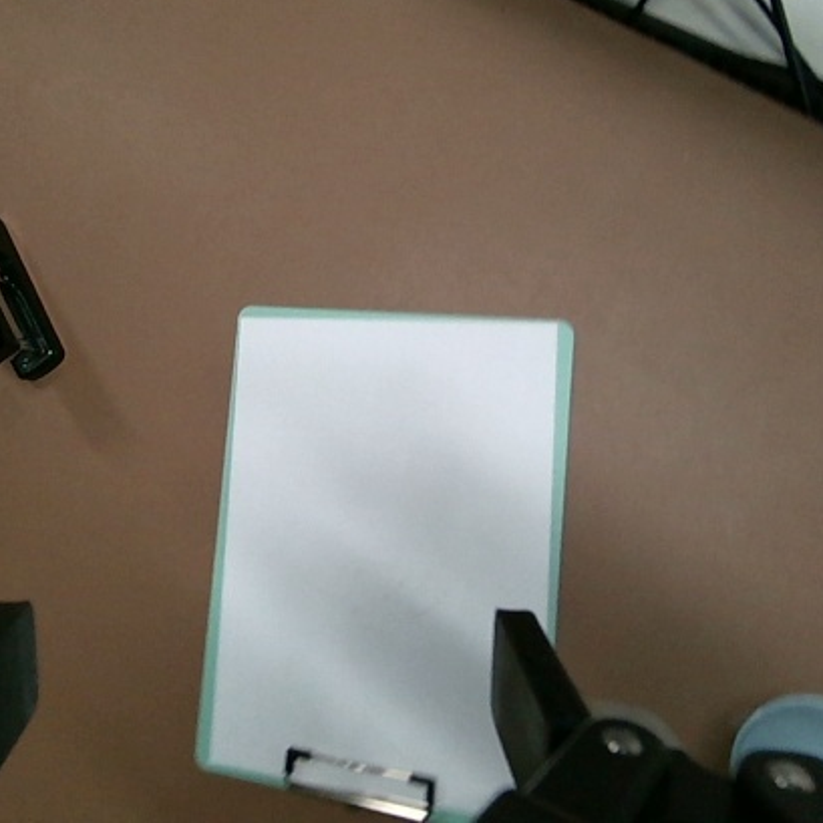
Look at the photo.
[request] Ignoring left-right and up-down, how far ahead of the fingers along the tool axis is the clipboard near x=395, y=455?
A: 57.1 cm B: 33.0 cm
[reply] B
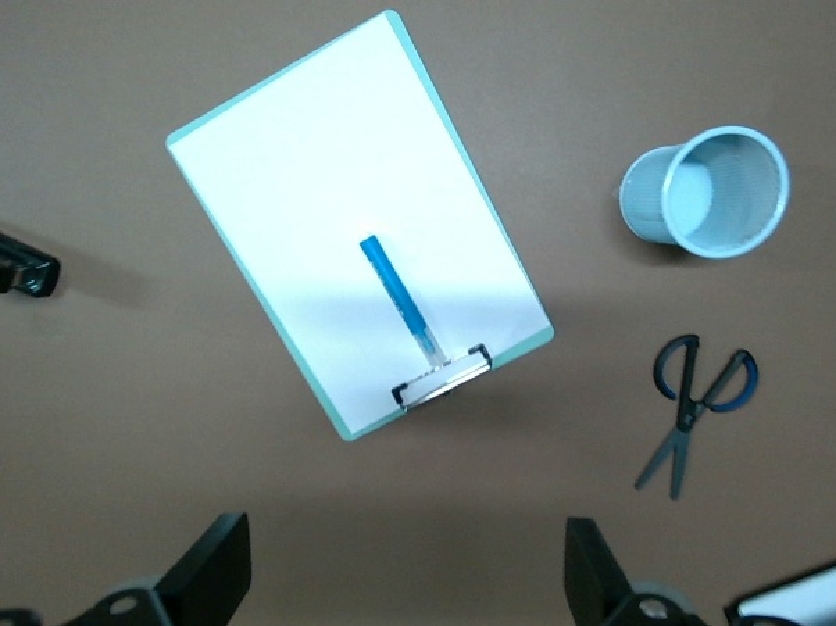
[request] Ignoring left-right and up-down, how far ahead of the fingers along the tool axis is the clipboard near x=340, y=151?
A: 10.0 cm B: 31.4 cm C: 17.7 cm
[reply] B
